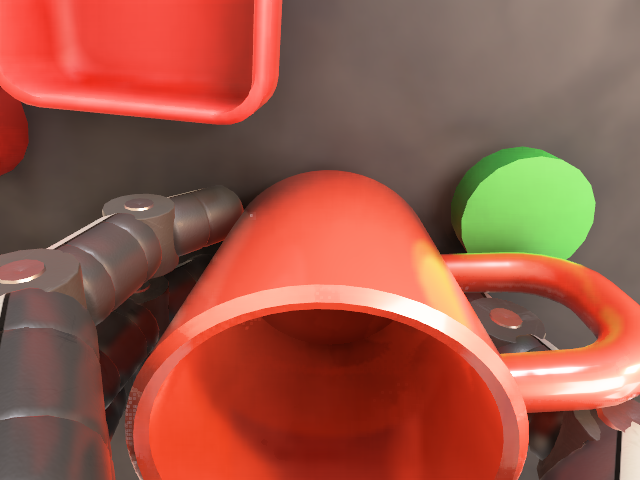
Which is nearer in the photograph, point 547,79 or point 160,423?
point 160,423

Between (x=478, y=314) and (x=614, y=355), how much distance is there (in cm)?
3.6

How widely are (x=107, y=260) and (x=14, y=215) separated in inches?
3.02

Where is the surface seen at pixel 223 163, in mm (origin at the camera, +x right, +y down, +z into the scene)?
(-29, -23, 126)

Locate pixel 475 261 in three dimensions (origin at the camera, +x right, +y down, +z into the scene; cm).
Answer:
(4.2, 0.6, 11.5)

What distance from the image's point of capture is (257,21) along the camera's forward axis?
85mm

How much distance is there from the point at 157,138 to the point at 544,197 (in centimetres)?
10.9

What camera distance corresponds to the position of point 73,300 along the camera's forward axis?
7.0 cm

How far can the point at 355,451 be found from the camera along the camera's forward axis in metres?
0.107

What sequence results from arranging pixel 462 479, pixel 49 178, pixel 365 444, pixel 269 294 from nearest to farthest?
pixel 269 294
pixel 462 479
pixel 365 444
pixel 49 178

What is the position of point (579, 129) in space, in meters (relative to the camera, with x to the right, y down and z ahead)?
(0.072, -0.031, 0.119)

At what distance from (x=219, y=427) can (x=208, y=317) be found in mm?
50

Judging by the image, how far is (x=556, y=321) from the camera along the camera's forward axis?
0.477 feet

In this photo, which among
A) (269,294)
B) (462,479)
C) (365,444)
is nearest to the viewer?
(269,294)

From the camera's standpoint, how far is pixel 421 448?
97mm

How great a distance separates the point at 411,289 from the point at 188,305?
3.6 cm

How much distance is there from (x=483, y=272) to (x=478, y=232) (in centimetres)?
1.2

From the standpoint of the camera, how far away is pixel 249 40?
109 mm

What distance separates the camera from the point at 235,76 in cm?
11.3

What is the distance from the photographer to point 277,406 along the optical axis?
0.117m

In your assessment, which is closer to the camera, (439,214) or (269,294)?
(269,294)

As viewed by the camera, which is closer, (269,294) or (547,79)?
(269,294)

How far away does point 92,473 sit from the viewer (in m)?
0.046
